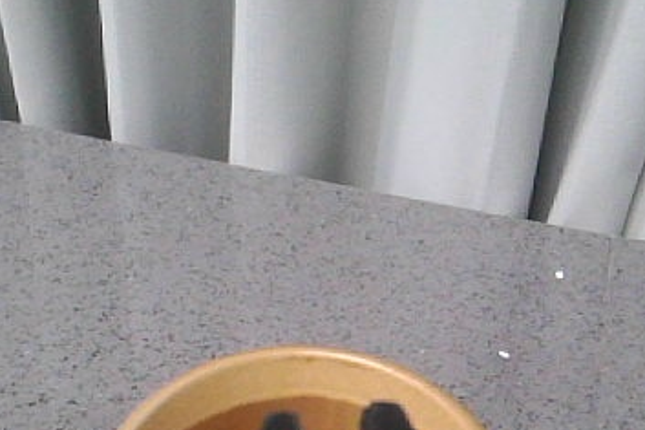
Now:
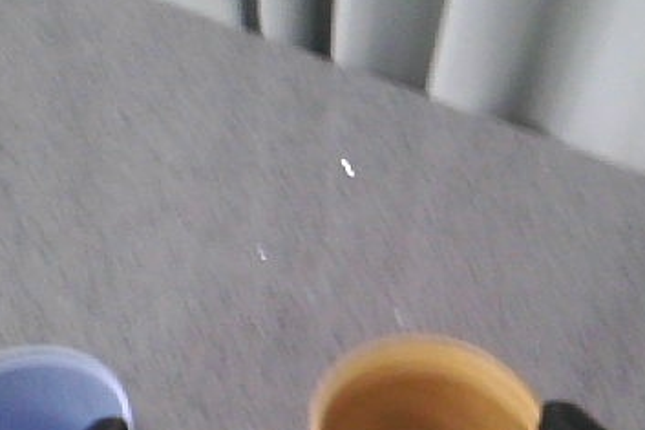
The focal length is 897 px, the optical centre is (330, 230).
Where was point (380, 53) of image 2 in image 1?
[168, 126]
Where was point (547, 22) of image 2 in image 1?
[350, 59]
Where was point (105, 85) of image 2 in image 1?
out of view
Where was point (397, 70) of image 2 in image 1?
[191, 145]
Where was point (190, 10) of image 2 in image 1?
out of view
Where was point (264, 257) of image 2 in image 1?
[33, 359]
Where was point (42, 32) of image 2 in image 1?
out of view
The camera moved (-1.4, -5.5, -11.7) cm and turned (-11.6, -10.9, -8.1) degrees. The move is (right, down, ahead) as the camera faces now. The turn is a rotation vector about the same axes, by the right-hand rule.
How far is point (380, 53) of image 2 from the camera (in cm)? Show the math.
In image 1: (168, 126)
Lens distortion: small
Corrected for the turn = (168, 126) rotated by (11.6, 10.9, 8.1) degrees = (367, -73)
Disparity in y = -73 - 53 = -126 px
Pixels from centre = -73 - 230 = -303 px
Depth = (focal length × move down - pixels from centre × move ahead) / disparity = (897 × (-5.5) - (-303) × (-11.7)) / (-126) = (-4933.5 - 3545.1) / (-126) = -8478.6 / (-126) = 67.3 cm
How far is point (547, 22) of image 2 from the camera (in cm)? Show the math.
In image 1: (350, 59)
Lens distortion: small
Corrected for the turn = (350, 59) rotated by (11.6, 10.9, 8.1) degrees = (570, -129)
Disparity in y = -129 - 22 = -151 px
Pixels from centre = -129 - 230 = -359 px
Depth = (focal length × move down - pixels from centre × move ahead) / disparity = (897 × (-5.5) - (-359) × (-11.7)) / (-151) = (-4933.5 - 4200.3) / (-151) = -9133.8 / (-151) = 60.5 cm
